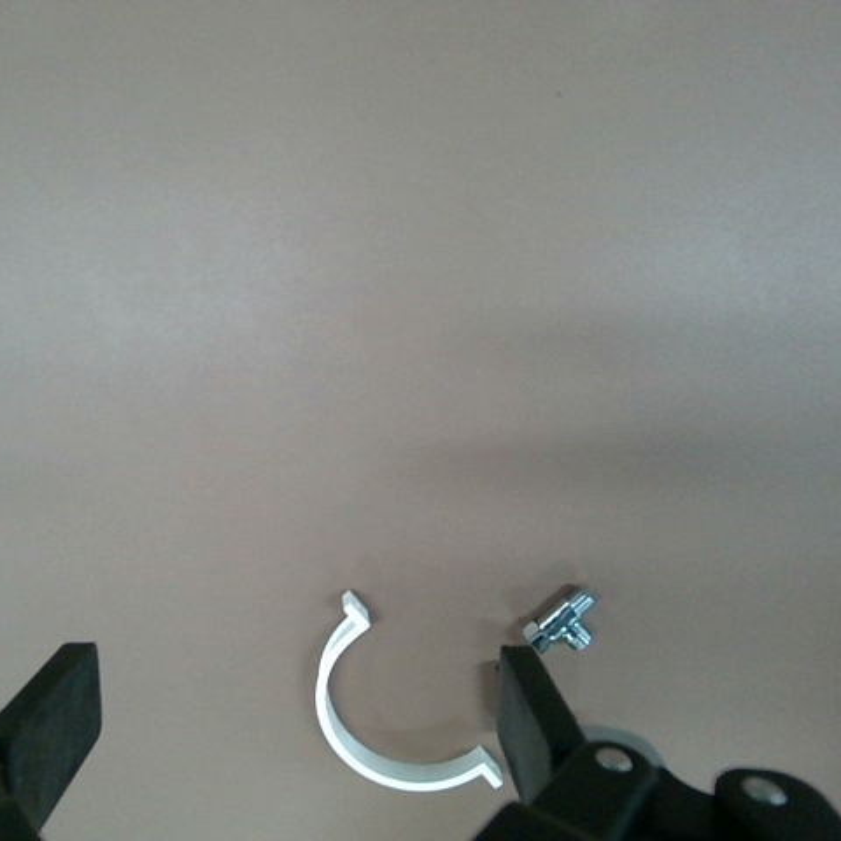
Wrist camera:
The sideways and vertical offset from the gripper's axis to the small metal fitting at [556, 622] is 0.176 m to the right and 0.120 m down.
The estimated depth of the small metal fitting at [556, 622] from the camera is 0.526 m.
